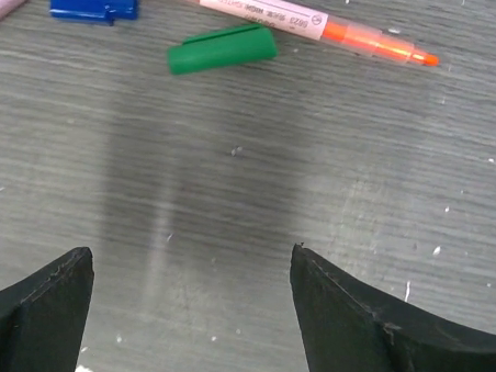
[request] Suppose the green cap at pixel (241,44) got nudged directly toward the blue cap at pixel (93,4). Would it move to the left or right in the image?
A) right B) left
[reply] B)
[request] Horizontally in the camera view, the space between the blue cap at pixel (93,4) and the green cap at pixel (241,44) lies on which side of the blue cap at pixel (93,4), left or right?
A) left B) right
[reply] B)
